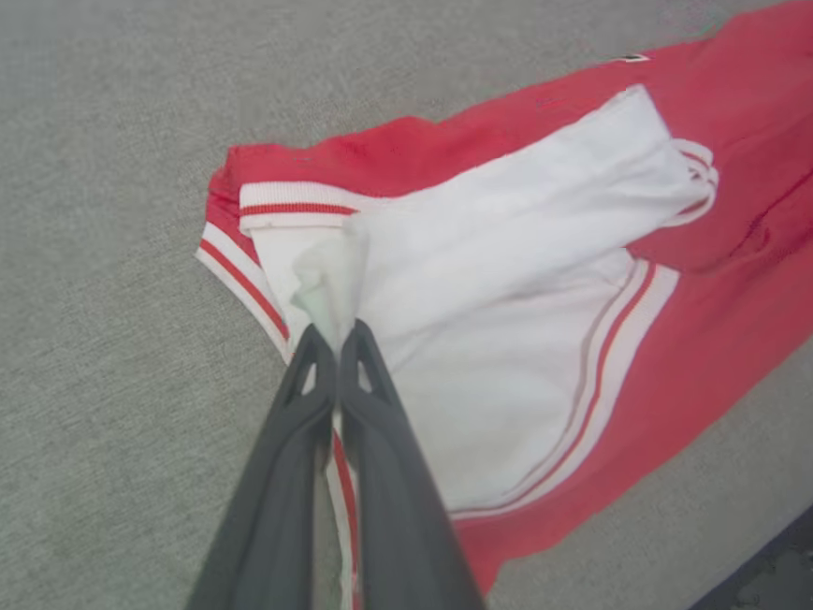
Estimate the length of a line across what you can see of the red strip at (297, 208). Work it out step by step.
Actual size: about 4.5 cm
Opposite edges: (240, 209), (355, 208)
Size in the image = sqrt((355 - 240)^2 + (209 - 208)^2) = 115 px
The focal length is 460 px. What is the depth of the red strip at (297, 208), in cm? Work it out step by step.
Depth = focal length * actual size / size in the image = 460 * 4.5 / 115 = 18.0 cm
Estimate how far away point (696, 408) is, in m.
0.186
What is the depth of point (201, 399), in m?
0.173
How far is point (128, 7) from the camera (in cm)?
23.0
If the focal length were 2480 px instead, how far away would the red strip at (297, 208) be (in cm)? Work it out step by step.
Depth = focal length * actual size / size in the image = 2480 * 4.5 / 115 = 97.0 cm
